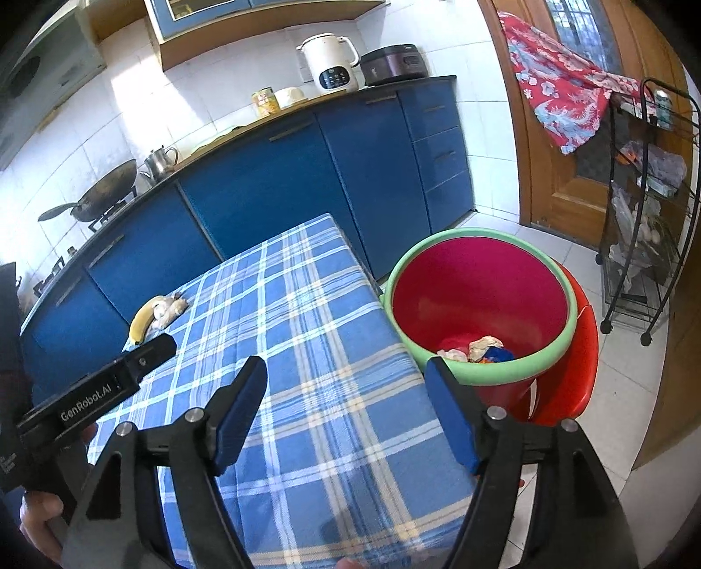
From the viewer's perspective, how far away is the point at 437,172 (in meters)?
1.102

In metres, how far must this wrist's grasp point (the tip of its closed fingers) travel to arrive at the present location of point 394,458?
0.100

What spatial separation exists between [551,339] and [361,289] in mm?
274

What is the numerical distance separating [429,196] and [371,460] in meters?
1.159

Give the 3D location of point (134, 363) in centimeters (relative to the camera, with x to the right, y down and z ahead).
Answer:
(-12.9, 4.5, 11.9)

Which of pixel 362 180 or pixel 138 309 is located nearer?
pixel 138 309

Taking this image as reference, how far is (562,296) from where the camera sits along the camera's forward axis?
0.253 metres

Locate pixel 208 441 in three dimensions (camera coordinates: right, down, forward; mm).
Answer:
(-43, 47, 65)

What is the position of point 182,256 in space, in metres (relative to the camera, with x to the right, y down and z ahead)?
(-0.484, -0.097, 0.667)

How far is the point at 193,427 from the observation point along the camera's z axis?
0.065m

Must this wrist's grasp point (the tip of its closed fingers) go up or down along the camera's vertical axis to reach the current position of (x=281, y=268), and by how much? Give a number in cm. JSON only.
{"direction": "up", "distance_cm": 7.2}

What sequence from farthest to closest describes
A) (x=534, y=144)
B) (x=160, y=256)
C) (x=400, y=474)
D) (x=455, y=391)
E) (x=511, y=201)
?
1. (x=511, y=201)
2. (x=534, y=144)
3. (x=160, y=256)
4. (x=400, y=474)
5. (x=455, y=391)

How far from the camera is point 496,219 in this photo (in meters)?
1.262

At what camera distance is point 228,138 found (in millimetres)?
601

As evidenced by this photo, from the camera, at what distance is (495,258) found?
36.5cm

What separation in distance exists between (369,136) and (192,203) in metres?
0.638

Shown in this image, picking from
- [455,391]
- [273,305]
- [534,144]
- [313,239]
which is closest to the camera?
[455,391]

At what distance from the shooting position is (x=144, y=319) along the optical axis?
45.9cm

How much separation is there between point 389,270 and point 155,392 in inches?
39.76

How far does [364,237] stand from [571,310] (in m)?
0.852

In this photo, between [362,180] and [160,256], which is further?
[362,180]

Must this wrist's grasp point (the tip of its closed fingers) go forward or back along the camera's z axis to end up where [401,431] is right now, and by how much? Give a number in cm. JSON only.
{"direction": "forward", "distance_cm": 5.2}

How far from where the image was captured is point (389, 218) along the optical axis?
105.1 cm

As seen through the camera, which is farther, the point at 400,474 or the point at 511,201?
the point at 511,201

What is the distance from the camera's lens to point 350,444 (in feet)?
0.612

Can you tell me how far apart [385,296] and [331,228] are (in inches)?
8.71

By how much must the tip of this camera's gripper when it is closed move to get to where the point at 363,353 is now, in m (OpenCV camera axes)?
(0.013, 0.025, 0.124)
